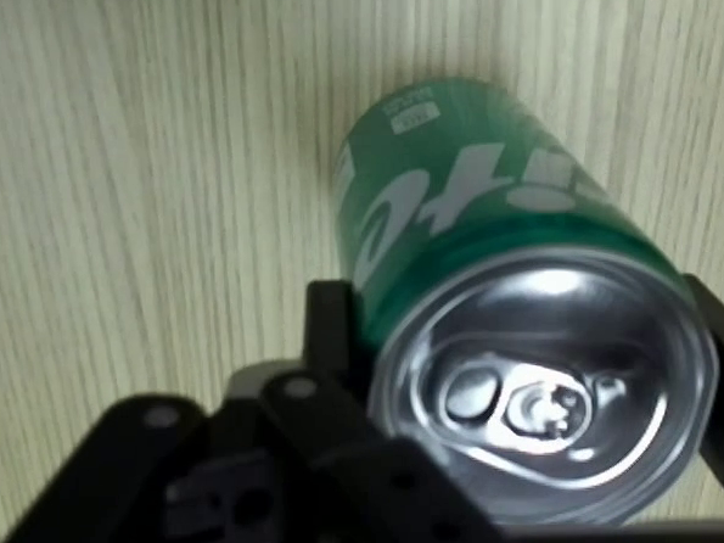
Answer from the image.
Operator: If I'm looking through this camera, how far away is the green Sprite can located at [497, 238] (mm)? Roughly is fine. Leave out the unit.
Robot: 136
Operator: Order the spot at [269, 11] and the spot at [494, 149] by distance to the camera: which is closest?
Robot: spot at [494, 149]
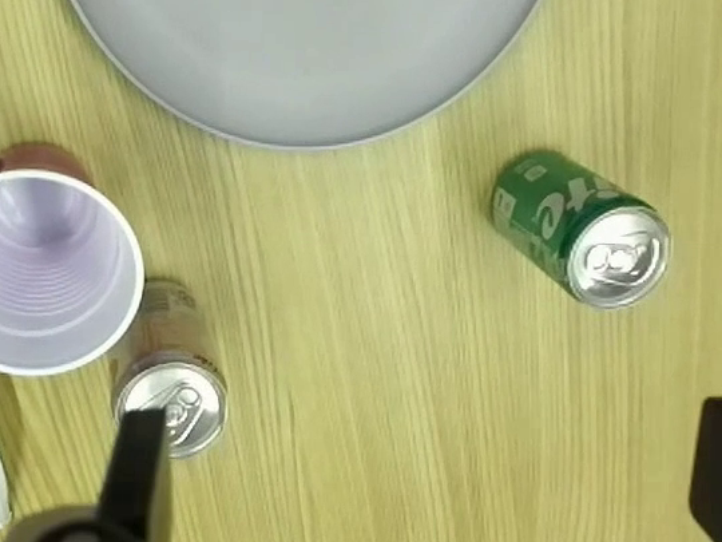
Operator: If I'm looking through this camera, how far away is the spot at [607, 378] (mm)? Roughly is fine. Leave out the unit.
Robot: 649
Operator: Order the spot at [568, 436] and the spot at [328, 272] by distance to the camera: which is closest?
Robot: spot at [328, 272]
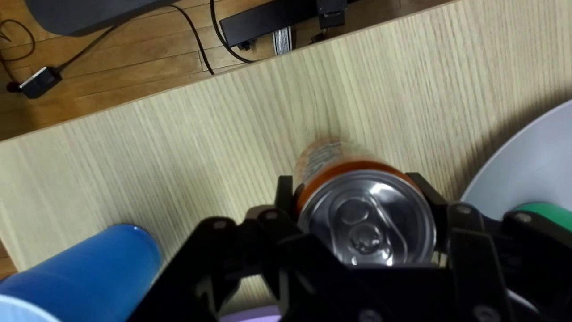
Operator: If I'm looking through this camera, how far away is the spot at [194, 180] (mm)? Roughly is fine. Leave out the unit.
Robot: 257
Operator: Order the orange metal Fanta can located at [366, 219] and the spot at [515, 155] by distance to the camera: which is closest?
Robot: orange metal Fanta can located at [366, 219]
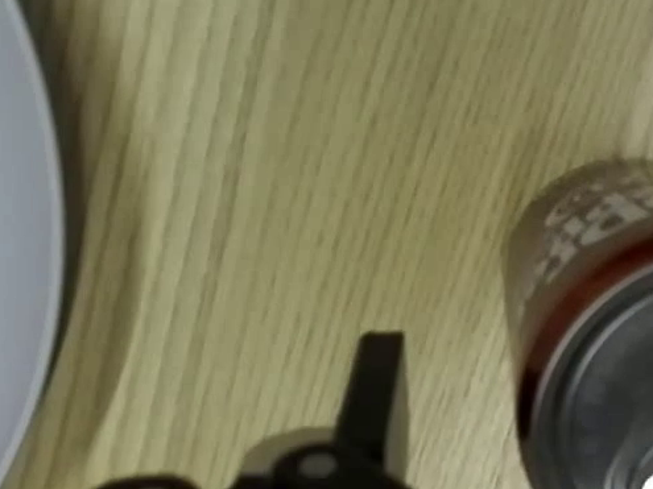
Operator: If I'm looking through this camera, how far away is the spot at [380, 123] (mm)? Roughly is fine. Leave out the unit.
Robot: 228
